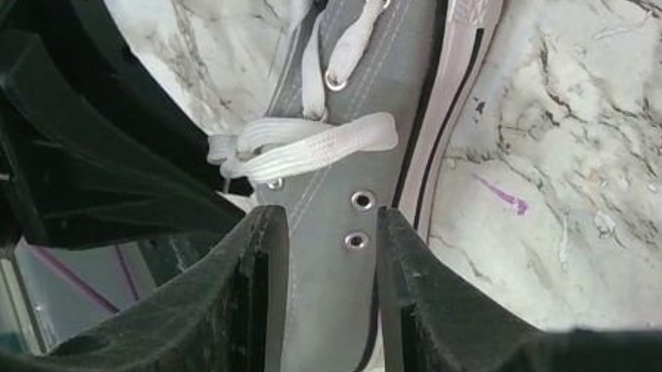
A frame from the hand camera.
fingertips to the shoe:
88 millimetres
